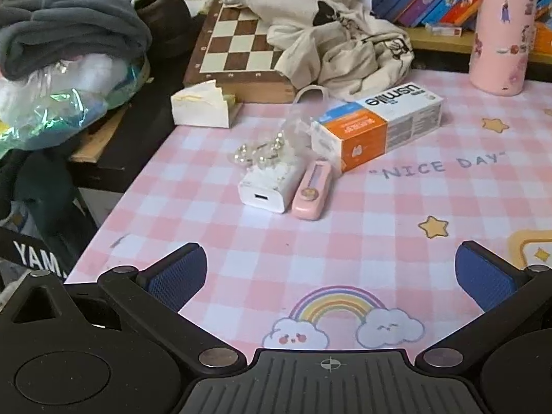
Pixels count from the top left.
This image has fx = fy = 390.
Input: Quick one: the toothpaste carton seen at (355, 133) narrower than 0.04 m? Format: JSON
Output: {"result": false}
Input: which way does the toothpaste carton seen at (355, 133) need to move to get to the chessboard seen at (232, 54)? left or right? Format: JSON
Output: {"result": "left"}
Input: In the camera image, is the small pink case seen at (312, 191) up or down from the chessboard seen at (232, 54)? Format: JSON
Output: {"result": "down"}
